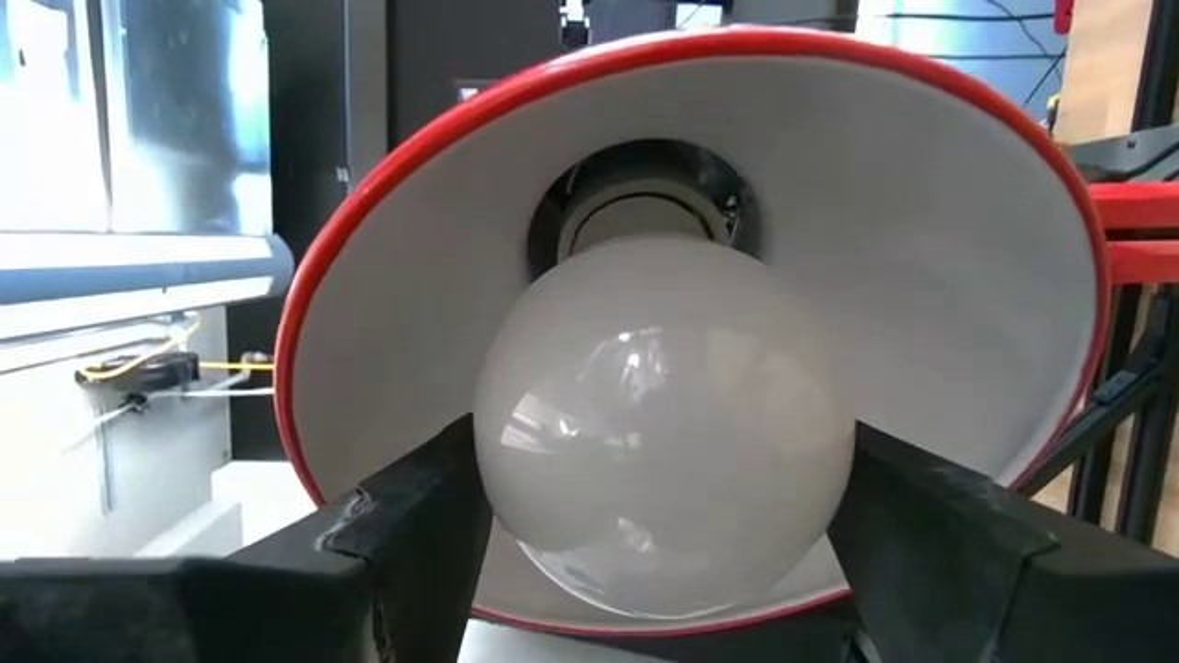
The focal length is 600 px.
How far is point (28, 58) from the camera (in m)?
1.512
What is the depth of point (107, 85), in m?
1.762
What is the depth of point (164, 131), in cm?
202.4
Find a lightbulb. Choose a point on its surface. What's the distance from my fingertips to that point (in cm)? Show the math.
Where the fingertips would meet: pixel (659, 434), depth ≈ 10.9 cm
Lightbulb: pixel (665, 433), depth ≈ 7.7 cm
Forward = object depth − fingertip depth = 7.7 − 10.9 = -3.2 cm
Right of the fingertips ≈ -0.2 cm
Down from the fingertips ≈ -0.6 cm
Distance = √(forward² + right² + down²) = √((-3.2)² + (-0.2)² + (-0.6)²) = 3.3 cm
